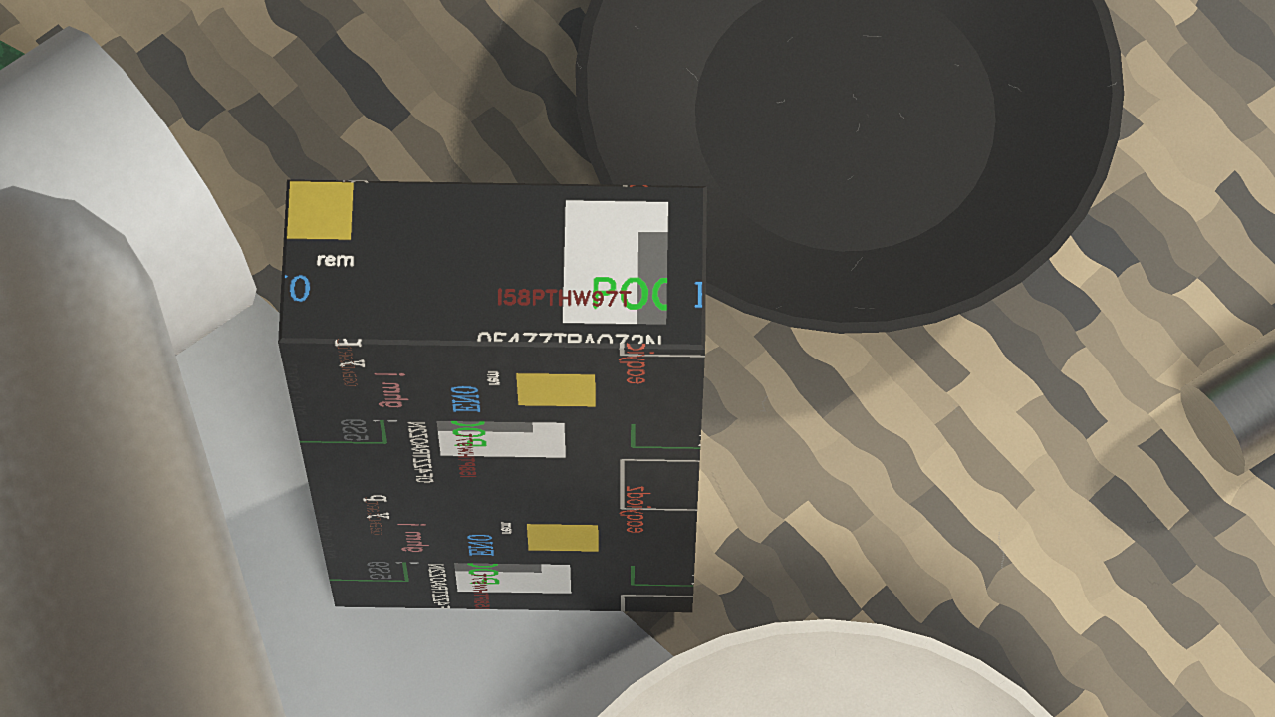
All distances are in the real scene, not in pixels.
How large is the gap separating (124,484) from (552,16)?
0.463m

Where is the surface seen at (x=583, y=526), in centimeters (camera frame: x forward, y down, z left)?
(93.9, 3.9, 1.3)

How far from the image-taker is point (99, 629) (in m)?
0.576

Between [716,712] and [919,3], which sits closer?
[716,712]

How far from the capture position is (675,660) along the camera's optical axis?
0.941m

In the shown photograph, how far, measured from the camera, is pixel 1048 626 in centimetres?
100.1

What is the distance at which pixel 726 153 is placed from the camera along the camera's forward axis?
41.13 inches

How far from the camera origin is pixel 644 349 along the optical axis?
835mm

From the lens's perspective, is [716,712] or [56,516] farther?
[716,712]

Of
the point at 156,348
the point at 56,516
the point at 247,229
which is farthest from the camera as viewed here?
the point at 247,229

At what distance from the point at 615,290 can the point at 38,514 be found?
248 millimetres

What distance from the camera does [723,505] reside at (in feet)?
3.323

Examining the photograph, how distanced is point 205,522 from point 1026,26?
47.4 cm

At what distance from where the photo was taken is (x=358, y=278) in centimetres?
84.0

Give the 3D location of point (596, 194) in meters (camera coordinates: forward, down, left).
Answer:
(0.847, -0.035, 0.009)

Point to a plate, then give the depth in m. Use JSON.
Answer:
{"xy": [859, 142], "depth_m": 1.046}

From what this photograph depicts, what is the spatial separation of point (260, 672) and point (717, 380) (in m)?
0.446

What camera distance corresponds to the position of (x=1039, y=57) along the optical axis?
41.20 inches
